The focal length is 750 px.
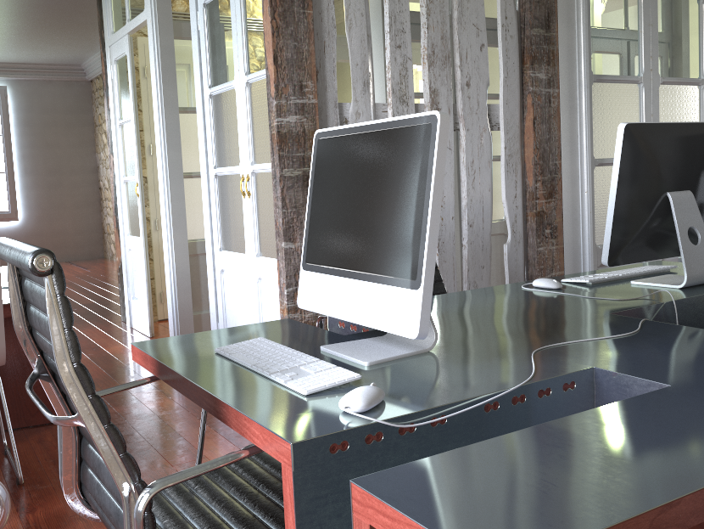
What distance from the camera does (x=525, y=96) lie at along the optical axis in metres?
3.41

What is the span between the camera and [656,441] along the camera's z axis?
3.31 ft

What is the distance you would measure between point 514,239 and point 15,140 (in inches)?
387

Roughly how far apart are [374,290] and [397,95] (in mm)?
1741

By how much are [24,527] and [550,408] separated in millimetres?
1968

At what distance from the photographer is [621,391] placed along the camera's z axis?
1344mm

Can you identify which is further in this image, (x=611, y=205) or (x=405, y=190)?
(x=611, y=205)

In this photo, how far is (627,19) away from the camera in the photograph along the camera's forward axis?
3.75 m

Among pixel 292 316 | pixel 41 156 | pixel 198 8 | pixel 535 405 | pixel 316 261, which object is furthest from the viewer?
pixel 41 156

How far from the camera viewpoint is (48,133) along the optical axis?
1144 centimetres

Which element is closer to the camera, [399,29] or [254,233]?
[399,29]

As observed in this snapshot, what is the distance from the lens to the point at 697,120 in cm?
410

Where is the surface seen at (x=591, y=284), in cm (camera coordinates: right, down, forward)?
(75, 6, 234)

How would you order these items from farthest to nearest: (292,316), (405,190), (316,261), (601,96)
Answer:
(601,96), (292,316), (316,261), (405,190)

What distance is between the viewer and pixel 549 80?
3.42 meters

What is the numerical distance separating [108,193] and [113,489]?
10.6m

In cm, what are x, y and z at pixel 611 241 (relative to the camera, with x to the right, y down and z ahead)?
(75, -7, 217)

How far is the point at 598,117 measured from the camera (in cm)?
369

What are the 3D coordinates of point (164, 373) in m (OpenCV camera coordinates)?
(-0.40, 0.23, 1.60)

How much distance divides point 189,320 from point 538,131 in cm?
268

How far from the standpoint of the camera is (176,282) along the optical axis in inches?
194

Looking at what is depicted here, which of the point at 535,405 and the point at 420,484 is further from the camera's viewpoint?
the point at 535,405

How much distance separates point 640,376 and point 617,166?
0.96 metres
